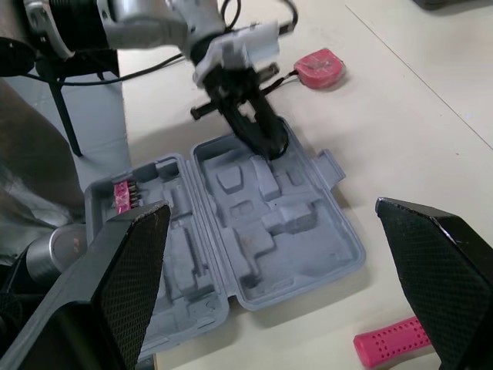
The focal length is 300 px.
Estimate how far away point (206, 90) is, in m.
0.304
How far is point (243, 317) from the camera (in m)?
0.265
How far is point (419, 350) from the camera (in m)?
0.231
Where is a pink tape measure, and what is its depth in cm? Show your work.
Pixel: (320, 65)
Endpoints: (300, 80), (340, 60)
Span in pixels = sqrt((340 - 300)**2 + (80 - 60)**2) = 45 px
Physical span ~ 6.0 cm
Distance from the camera = focal length * physical span / span in pixels = 300 * 6.0 / 45 = 40.0 cm
